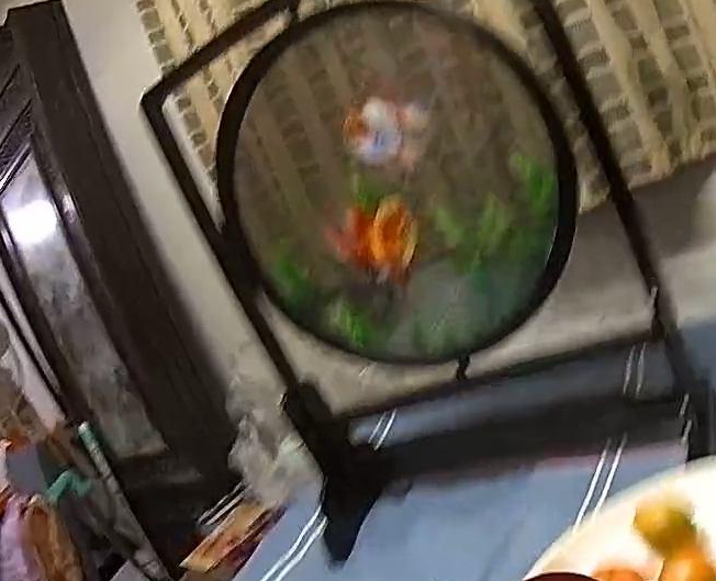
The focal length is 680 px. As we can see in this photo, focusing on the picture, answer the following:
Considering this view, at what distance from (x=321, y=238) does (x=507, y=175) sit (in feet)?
0.542

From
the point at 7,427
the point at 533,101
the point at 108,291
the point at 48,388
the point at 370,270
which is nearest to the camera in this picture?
the point at 533,101

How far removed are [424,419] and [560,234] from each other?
0.350 meters

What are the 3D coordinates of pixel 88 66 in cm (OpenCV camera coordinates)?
(-74.5, -61.2, 164.3)

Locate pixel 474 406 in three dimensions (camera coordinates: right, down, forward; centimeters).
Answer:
(12.5, 12.5, 70.9)

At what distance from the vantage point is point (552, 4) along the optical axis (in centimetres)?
40.2

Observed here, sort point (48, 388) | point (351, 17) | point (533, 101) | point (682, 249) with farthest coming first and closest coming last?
point (48, 388) → point (682, 249) → point (351, 17) → point (533, 101)

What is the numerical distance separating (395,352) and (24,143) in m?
1.503

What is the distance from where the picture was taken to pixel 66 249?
5.443 feet

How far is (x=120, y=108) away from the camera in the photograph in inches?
64.16

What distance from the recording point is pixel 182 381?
169.1 cm

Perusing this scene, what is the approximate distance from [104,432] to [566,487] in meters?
1.709

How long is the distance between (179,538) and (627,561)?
1.725 m

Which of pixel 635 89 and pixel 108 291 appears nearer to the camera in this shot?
pixel 635 89

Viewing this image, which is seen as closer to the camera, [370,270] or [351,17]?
[351,17]

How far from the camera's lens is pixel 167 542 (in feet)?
6.261

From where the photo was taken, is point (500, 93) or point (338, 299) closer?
point (500, 93)

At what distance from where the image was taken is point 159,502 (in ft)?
6.078

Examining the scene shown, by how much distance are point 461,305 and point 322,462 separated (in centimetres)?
21.6

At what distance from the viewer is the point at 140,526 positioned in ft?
6.280

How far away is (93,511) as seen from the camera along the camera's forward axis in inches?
77.88

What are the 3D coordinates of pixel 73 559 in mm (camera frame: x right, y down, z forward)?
(-927, 747, 1845)

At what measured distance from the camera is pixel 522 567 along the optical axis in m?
0.434
